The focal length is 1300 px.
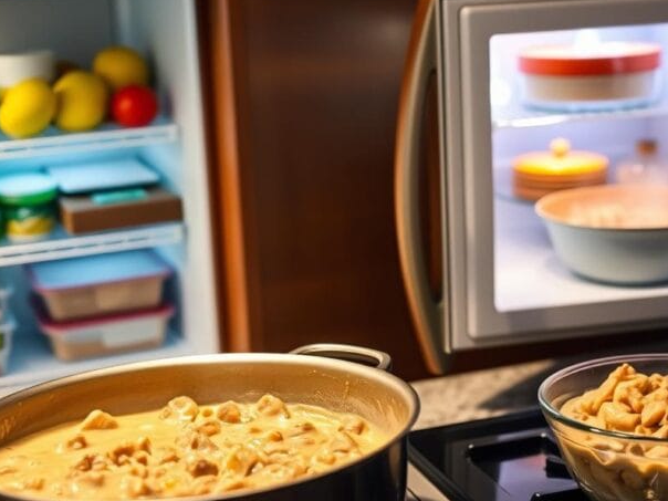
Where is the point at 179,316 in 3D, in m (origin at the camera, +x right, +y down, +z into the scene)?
(-0.24, 0.10, 2.02)

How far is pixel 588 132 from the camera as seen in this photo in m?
1.83

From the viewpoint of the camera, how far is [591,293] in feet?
5.35

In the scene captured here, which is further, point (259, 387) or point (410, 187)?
point (410, 187)

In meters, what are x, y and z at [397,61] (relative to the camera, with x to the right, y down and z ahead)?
(0.08, -0.25, 1.70)

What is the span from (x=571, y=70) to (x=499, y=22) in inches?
8.7

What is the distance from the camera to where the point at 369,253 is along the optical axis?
1742mm

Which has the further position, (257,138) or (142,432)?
(257,138)

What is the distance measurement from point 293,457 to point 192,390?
19 cm

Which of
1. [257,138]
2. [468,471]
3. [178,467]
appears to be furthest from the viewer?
[257,138]

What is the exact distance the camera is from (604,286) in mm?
1659

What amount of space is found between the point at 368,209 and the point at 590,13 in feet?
1.33

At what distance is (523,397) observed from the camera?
1.68 meters

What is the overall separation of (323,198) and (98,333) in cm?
45

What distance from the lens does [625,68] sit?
5.42ft

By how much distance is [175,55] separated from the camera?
1810 millimetres

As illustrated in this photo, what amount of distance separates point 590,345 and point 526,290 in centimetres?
26

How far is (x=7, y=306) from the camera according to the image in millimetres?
2037

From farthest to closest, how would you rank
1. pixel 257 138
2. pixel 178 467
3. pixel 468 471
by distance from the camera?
1. pixel 257 138
2. pixel 468 471
3. pixel 178 467

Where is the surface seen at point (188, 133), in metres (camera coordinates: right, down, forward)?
(-0.20, -0.16, 1.79)

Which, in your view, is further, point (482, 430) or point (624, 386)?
point (482, 430)

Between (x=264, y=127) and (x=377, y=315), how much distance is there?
0.31 m

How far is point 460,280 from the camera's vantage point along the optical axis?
5.05 feet
